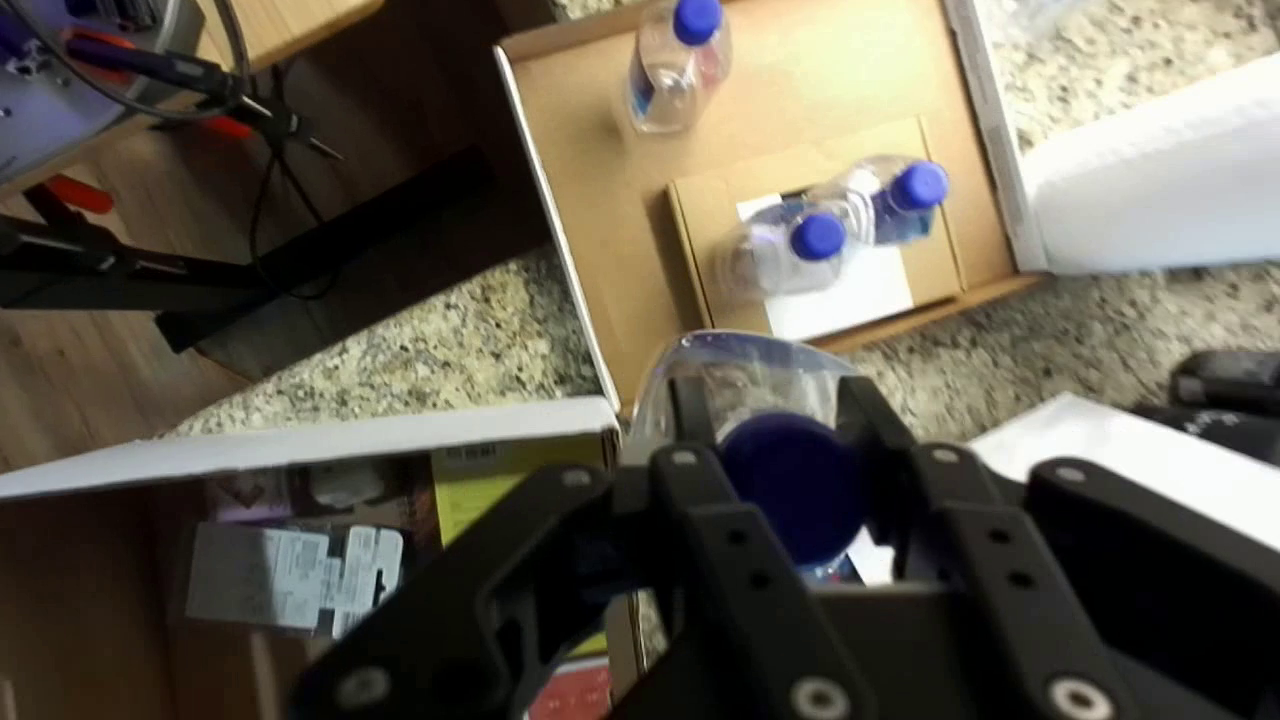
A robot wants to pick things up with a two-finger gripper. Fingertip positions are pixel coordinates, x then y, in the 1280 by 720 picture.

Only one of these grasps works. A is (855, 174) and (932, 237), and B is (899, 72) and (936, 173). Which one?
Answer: A

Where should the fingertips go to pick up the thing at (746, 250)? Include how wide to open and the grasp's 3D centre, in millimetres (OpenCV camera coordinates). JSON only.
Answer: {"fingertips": [[875, 145], [912, 246]], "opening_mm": 70, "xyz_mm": [162, -107, 477]}

